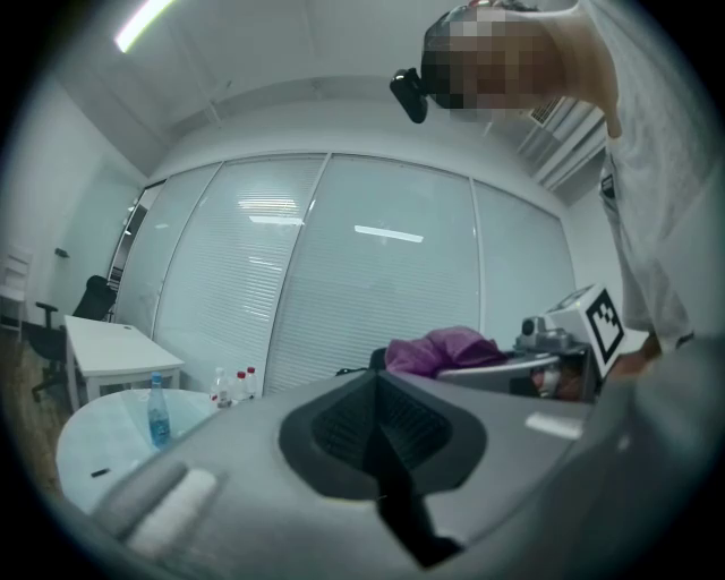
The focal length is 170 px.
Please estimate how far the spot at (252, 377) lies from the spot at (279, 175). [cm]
136.2cm.
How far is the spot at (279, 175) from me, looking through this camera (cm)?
108.4cm.
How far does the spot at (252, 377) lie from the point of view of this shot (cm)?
60.5cm.
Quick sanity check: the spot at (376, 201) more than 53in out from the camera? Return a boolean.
False
